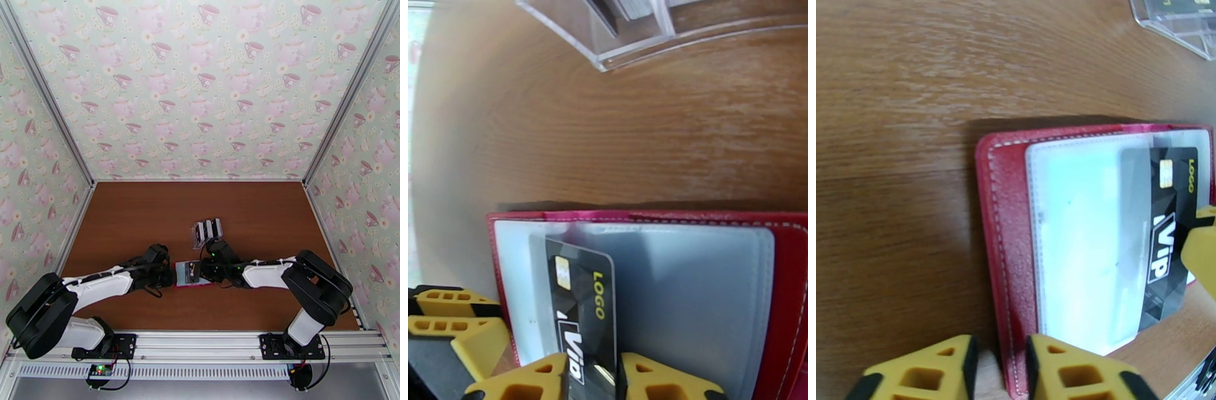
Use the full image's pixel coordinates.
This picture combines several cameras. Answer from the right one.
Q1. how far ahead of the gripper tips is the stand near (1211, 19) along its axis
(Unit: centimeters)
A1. Looks like 5.8 cm.

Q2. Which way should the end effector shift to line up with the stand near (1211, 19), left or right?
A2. Right.

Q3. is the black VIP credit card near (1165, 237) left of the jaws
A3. No.

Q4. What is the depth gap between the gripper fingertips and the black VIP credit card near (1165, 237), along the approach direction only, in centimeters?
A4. Still 3.2 cm.

